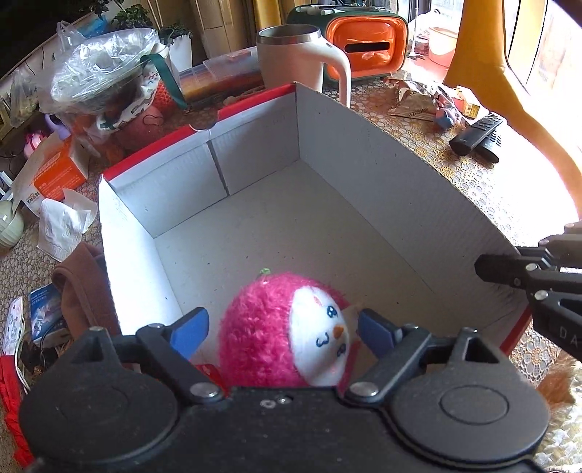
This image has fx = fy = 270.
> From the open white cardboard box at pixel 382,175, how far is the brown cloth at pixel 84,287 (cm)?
about 27.4 centimetres
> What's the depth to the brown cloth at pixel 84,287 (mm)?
about 191 millimetres
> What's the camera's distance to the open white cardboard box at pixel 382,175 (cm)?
about 20.5 centimetres
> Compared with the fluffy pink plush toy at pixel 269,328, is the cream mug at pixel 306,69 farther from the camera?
yes
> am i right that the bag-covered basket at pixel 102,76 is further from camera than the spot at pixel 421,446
yes
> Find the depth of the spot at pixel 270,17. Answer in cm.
about 102.9 centimetres
